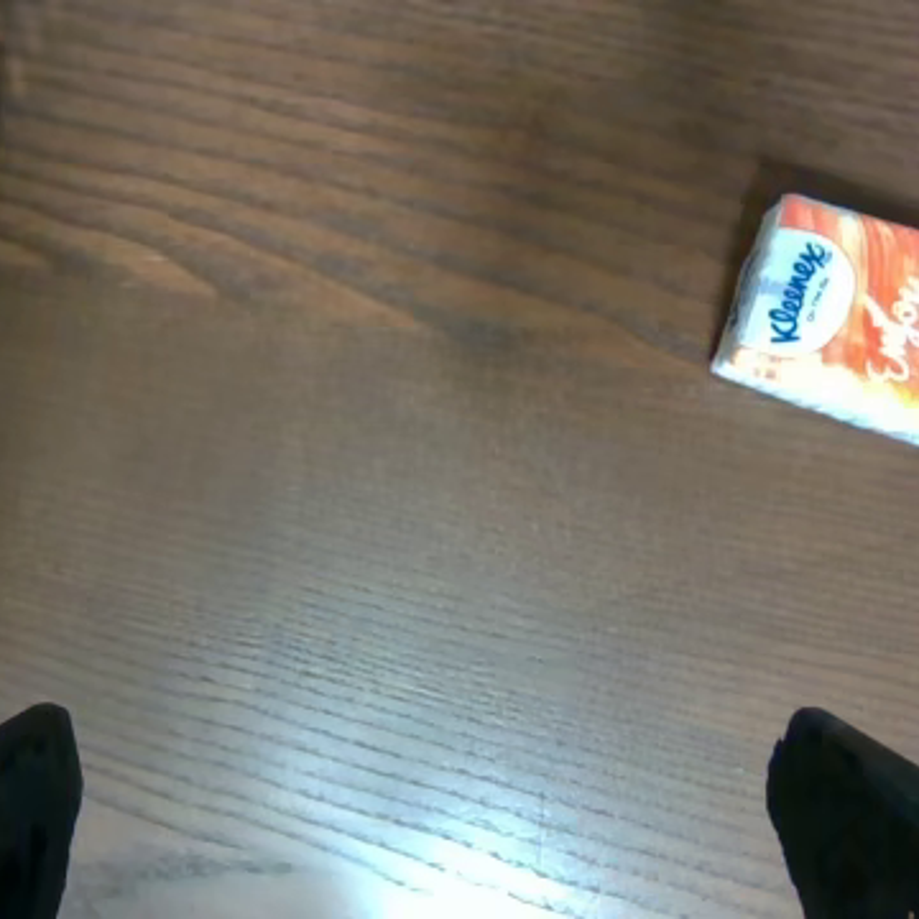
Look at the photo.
gap fingertips the orange pack near (881, 315): 20 cm
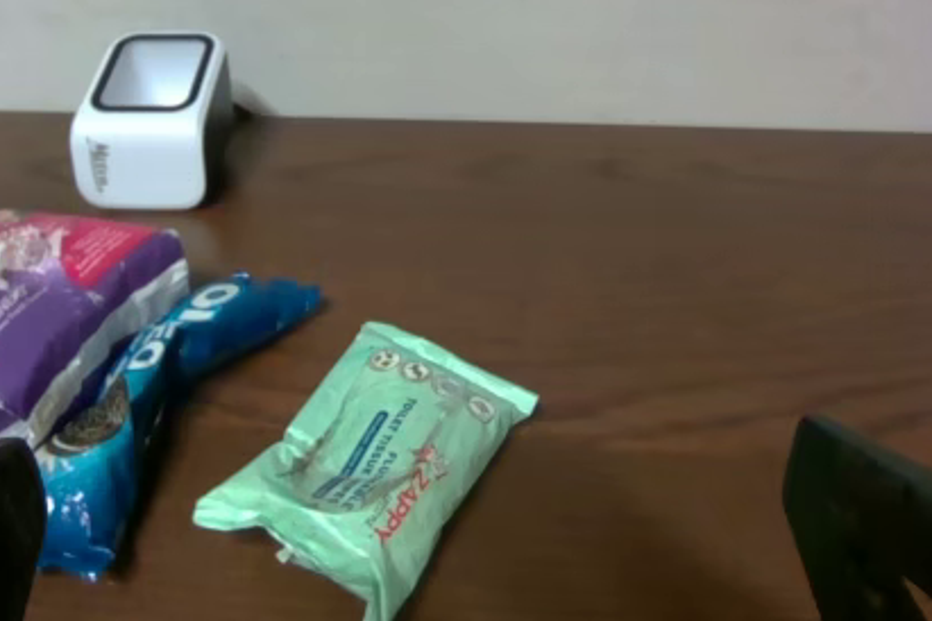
gap fingertips the green pack near (352, 490): 17 cm
